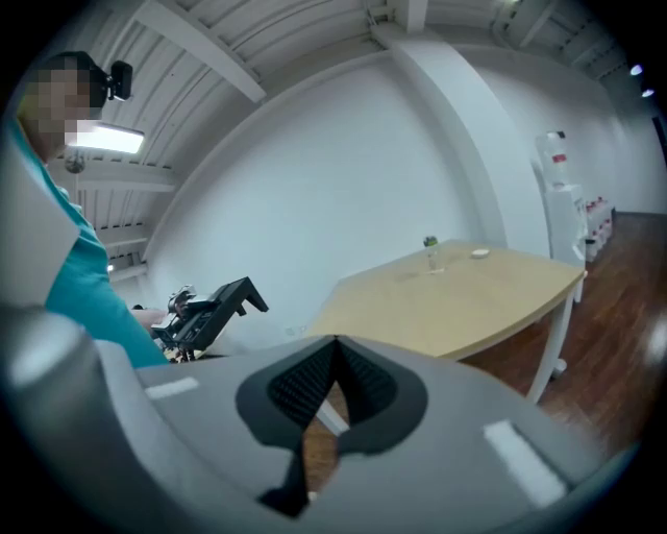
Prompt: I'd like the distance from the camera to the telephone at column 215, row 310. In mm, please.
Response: About 284 millimeters from the camera.

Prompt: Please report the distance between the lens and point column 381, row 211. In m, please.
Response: I'd say 1.111 meters.

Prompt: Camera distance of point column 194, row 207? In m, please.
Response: Its depth is about 1.504 meters.

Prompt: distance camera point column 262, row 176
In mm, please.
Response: Somewhere near 1251 millimeters.

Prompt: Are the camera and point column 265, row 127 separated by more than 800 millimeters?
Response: Yes.

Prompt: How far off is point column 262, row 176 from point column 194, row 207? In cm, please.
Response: approx 112.1 centimeters

